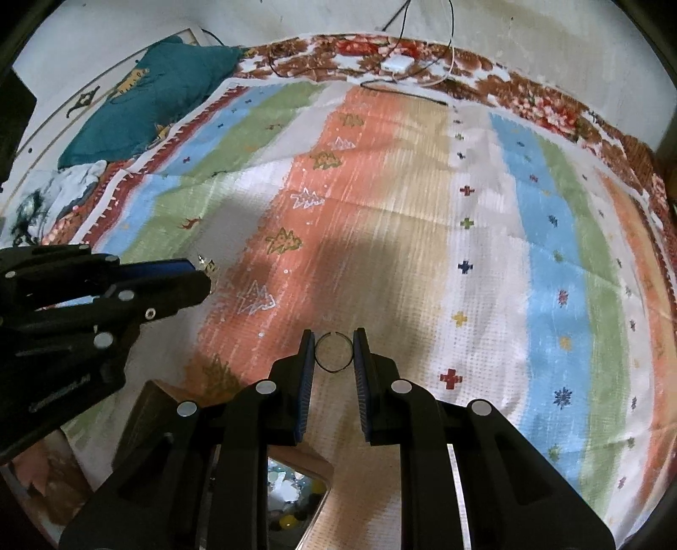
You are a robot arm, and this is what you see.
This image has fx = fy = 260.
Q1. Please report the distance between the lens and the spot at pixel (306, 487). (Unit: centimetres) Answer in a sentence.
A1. The distance from the camera to the spot at pixel (306, 487) is 15.0 cm.

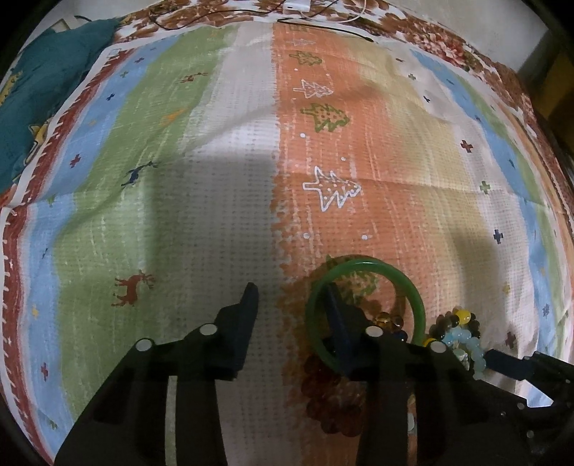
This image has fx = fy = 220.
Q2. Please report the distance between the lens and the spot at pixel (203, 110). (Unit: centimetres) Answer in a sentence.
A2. The distance from the camera to the spot at pixel (203, 110) is 16.6 cm.

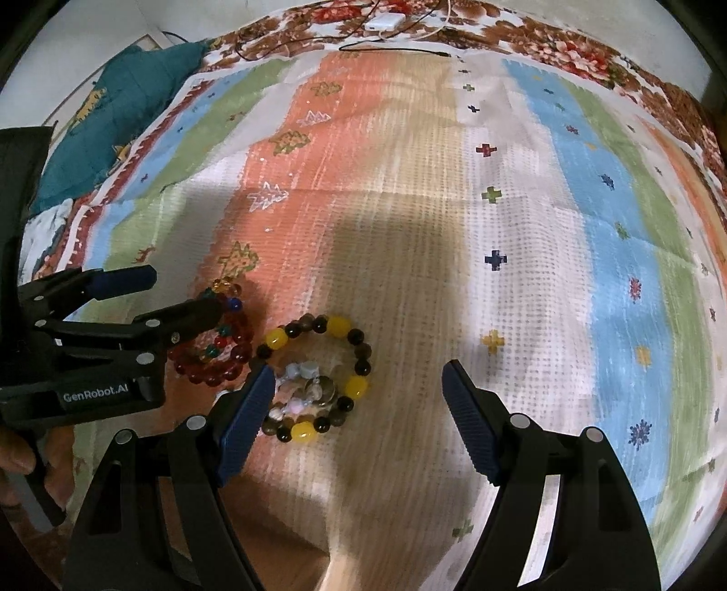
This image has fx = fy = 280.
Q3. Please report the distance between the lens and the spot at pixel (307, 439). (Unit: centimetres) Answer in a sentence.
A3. The distance from the camera to the spot at pixel (307, 439) is 14.4 cm.

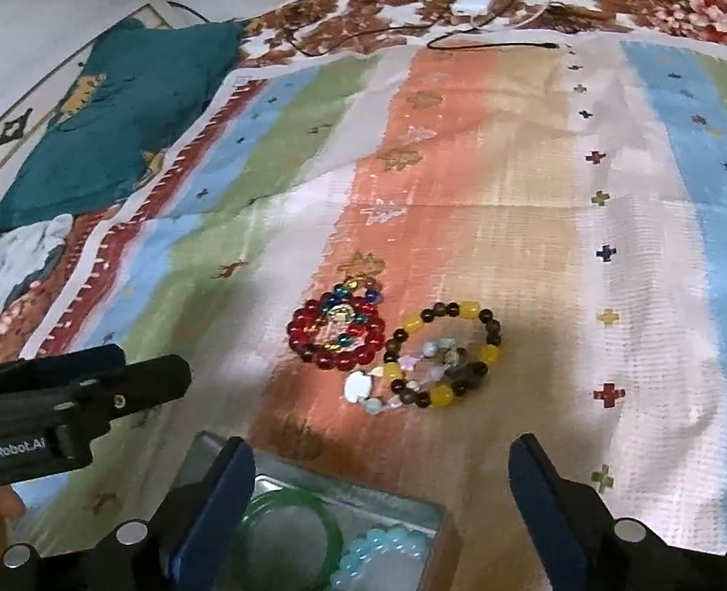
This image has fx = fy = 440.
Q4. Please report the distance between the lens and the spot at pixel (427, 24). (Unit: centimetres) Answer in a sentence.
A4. The distance from the camera to the spot at pixel (427, 24) is 69.8 cm.

